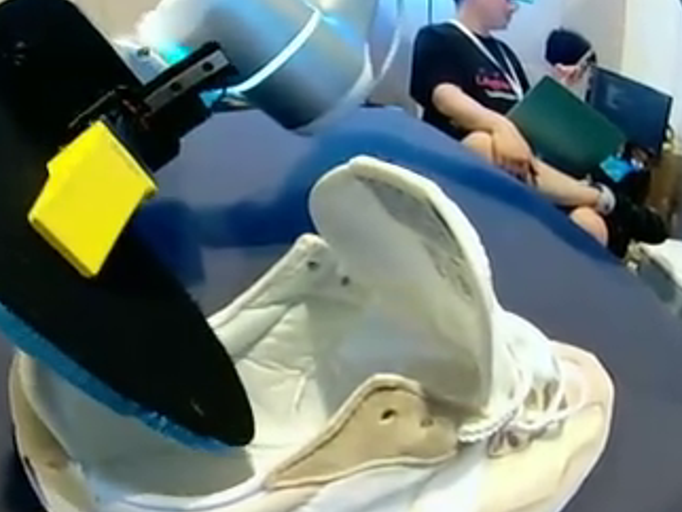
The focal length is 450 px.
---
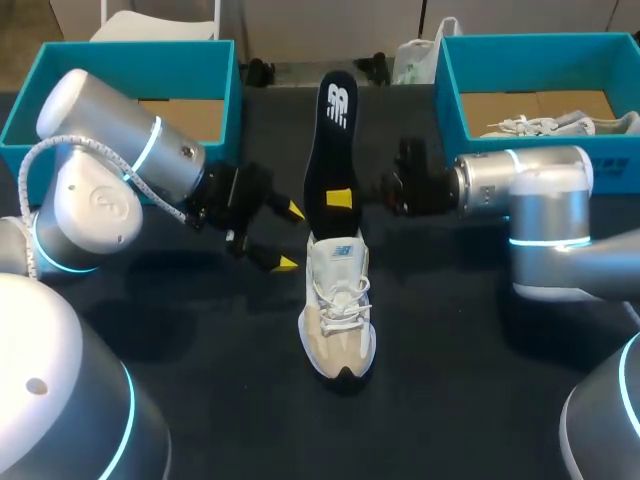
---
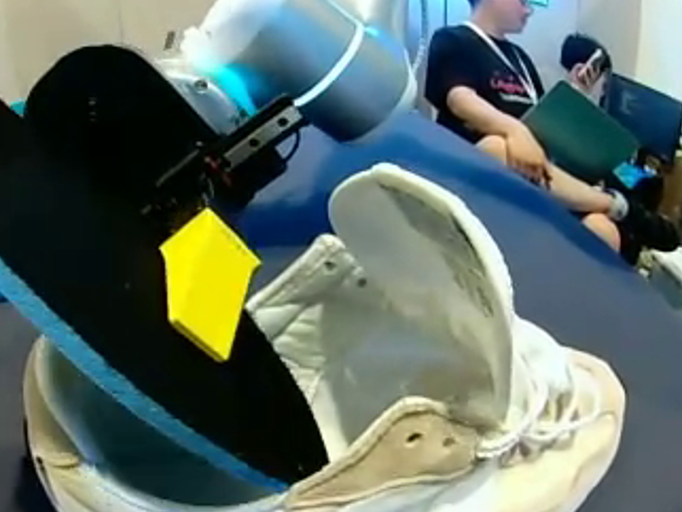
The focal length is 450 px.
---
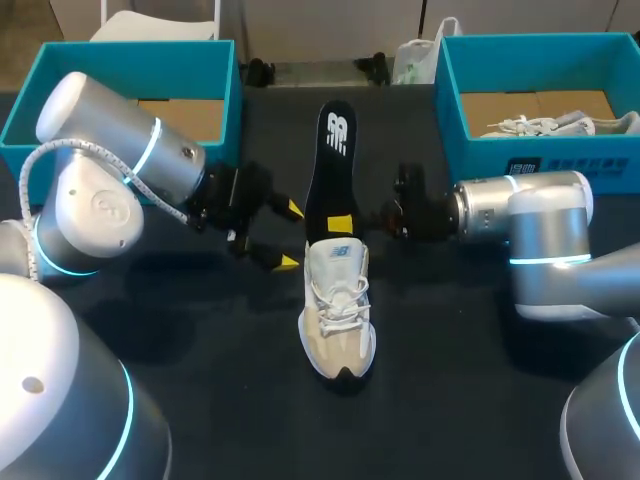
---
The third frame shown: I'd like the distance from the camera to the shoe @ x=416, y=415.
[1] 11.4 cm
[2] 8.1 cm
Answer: [1]
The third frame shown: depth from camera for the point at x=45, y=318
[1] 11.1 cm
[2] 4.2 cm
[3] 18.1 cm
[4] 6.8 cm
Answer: [4]
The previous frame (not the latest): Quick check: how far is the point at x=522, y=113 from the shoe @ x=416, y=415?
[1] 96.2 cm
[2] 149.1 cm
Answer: [2]
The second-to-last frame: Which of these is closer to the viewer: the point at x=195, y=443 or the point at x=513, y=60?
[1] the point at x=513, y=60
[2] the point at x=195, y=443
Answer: [2]
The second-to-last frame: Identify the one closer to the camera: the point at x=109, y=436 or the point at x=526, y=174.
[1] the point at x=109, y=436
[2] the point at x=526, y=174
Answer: [1]
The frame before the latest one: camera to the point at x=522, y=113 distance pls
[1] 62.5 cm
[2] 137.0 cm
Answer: [2]
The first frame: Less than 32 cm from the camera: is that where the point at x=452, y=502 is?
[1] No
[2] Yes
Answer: [2]
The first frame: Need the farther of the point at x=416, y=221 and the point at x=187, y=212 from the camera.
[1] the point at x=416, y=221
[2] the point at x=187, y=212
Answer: [2]
